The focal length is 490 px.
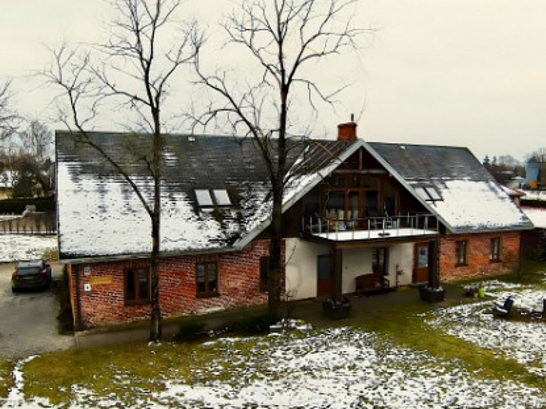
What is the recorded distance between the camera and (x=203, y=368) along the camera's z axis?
12510mm

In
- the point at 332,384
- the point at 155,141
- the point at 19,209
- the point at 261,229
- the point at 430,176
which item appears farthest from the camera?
the point at 19,209

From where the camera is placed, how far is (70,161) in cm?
1877

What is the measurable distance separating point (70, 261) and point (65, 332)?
2504 millimetres

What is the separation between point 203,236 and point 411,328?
7.62 meters

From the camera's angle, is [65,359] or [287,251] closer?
[65,359]

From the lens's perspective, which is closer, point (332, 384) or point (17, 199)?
point (332, 384)

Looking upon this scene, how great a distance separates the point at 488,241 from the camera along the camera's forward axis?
22.9 metres

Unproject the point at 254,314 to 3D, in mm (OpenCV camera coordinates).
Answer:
(-607, 3810, 16765)

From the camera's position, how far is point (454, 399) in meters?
10.5

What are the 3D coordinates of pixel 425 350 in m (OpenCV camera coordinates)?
(4.41, 4.22, 13.59)

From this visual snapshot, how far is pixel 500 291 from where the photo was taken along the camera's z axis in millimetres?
20270

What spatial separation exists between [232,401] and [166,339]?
480cm

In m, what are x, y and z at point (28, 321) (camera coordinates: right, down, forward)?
(-8.17, 3.95, 17.07)

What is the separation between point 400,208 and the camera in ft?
65.9

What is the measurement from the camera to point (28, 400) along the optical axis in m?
10.8

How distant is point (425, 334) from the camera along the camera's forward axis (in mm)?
14979

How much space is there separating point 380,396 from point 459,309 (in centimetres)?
844

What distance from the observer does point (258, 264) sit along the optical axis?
1795cm

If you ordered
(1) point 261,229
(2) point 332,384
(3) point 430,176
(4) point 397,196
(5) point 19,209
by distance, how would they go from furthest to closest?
1. (5) point 19,209
2. (3) point 430,176
3. (4) point 397,196
4. (1) point 261,229
5. (2) point 332,384

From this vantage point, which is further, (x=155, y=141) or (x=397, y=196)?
(x=397, y=196)

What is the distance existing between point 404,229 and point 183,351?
1007 centimetres

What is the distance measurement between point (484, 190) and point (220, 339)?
17487 mm
